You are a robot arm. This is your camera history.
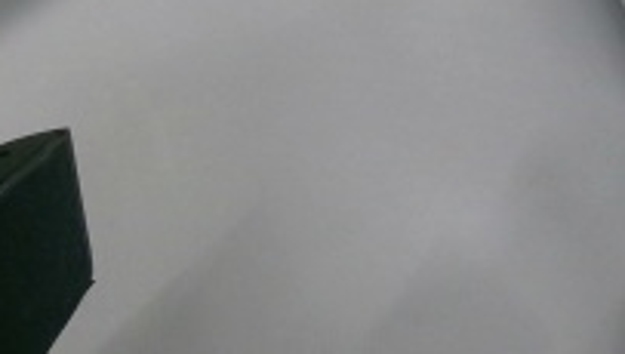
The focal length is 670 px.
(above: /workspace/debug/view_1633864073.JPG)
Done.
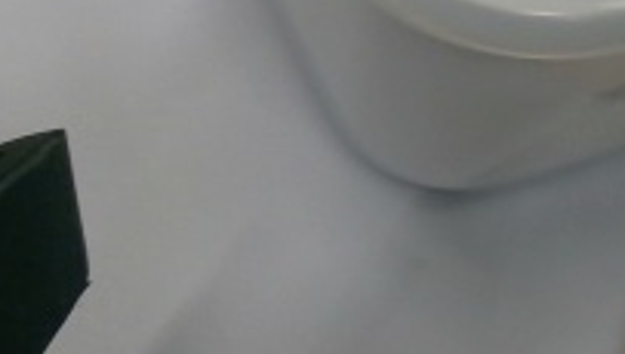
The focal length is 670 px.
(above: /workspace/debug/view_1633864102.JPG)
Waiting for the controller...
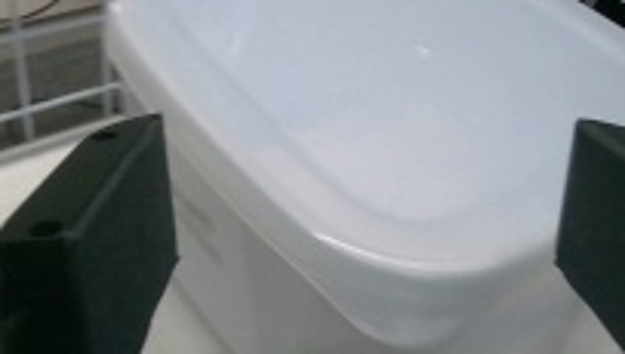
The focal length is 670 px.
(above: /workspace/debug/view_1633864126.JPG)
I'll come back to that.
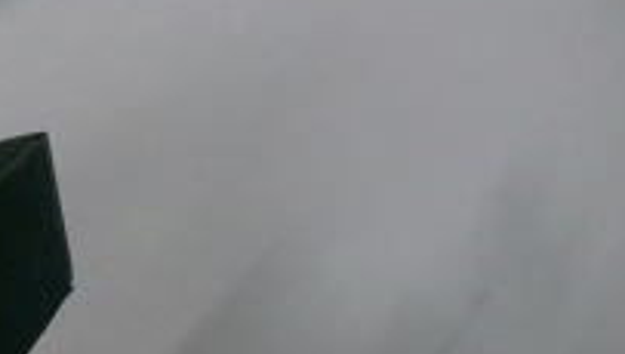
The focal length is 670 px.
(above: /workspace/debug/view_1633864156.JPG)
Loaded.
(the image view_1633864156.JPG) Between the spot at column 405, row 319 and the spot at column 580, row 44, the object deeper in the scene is the spot at column 580, row 44.
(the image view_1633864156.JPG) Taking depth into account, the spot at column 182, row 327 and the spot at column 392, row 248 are 45 mm apart.
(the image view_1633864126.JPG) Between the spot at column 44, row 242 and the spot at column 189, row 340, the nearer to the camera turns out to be the spot at column 44, row 242.
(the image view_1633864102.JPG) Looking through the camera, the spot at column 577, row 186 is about 152 mm away.
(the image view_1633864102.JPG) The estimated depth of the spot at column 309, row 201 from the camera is 146 mm.
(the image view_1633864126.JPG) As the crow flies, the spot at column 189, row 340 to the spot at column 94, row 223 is 86 mm.
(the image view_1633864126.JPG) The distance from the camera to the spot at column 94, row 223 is 81 mm.
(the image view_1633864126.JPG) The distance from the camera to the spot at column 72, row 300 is 78 mm.
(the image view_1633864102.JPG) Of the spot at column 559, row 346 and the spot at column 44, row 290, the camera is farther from the spot at column 559, row 346.
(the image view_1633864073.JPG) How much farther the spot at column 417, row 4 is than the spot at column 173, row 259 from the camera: 26 mm.
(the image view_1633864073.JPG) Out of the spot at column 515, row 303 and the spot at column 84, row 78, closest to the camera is the spot at column 515, row 303.
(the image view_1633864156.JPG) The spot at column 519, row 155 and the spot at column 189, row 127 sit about 75 mm from each other.
